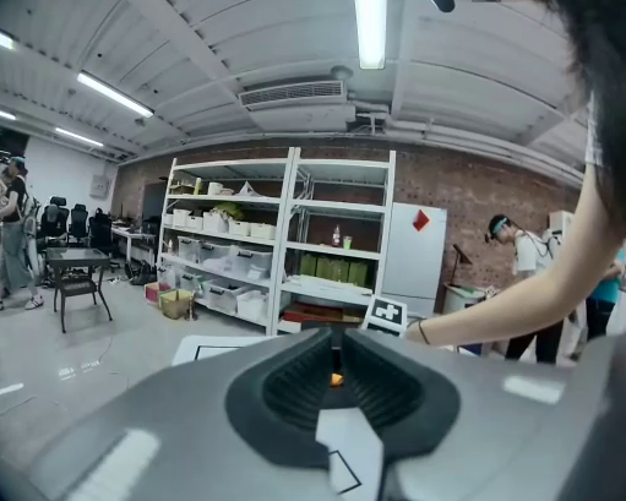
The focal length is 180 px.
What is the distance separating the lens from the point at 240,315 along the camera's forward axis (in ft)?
6.320

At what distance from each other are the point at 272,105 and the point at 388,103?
4.836 ft

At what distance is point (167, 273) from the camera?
2207 millimetres

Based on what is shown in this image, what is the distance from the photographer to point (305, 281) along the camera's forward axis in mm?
1888

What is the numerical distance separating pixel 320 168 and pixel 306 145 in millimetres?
852

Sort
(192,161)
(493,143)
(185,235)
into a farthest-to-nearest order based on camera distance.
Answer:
(192,161) → (185,235) → (493,143)

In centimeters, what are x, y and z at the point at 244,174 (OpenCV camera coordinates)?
(-99.3, -106.7, 245.1)

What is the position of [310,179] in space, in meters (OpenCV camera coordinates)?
(-0.042, -0.934, 2.323)

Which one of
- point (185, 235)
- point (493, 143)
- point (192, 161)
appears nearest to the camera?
point (493, 143)

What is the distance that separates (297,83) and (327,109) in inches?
17.69

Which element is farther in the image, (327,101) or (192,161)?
(192,161)

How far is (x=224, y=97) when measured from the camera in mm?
2055

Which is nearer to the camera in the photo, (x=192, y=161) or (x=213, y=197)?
(x=213, y=197)

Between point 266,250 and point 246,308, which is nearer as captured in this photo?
point 246,308

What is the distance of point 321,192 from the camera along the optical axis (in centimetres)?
236.0

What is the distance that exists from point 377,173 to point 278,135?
5.339 feet

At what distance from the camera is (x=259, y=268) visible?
190.3 cm

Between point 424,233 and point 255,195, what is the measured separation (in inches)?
72.27

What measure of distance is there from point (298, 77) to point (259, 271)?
7.386ft

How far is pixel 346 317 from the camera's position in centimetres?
183.0

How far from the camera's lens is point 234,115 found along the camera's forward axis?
8.266 ft

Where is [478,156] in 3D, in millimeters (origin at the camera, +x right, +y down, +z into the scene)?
(2266, -1293, 1778)

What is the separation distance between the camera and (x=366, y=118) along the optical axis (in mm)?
1977
